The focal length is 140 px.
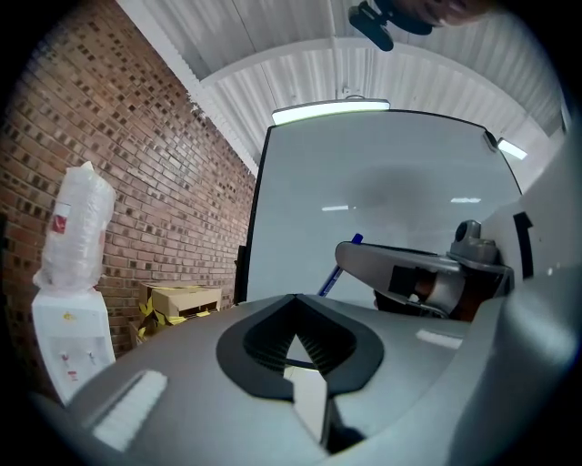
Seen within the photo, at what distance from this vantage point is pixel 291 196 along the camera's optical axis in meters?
0.42

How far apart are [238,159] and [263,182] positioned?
61.71 inches

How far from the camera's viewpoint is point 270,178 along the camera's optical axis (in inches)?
18.47

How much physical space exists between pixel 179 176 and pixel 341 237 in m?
1.24

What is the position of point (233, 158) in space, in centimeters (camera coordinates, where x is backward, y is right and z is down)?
(-155.8, -73.9, -92.2)

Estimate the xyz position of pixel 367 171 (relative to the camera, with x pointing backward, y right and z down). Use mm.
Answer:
(-364, 231, -180)

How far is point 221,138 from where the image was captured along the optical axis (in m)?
1.30

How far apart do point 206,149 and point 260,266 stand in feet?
4.58

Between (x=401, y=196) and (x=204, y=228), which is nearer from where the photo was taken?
(x=401, y=196)

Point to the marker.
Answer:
(336, 269)

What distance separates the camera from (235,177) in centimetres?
161.9

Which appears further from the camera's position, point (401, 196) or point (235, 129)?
point (235, 129)

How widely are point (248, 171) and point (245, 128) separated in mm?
655

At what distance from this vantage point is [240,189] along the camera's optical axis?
1756 millimetres

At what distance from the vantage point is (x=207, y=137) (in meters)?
1.11

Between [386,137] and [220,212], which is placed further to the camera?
[220,212]

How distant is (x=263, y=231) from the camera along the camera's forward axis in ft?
1.37

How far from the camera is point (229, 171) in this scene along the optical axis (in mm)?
1508
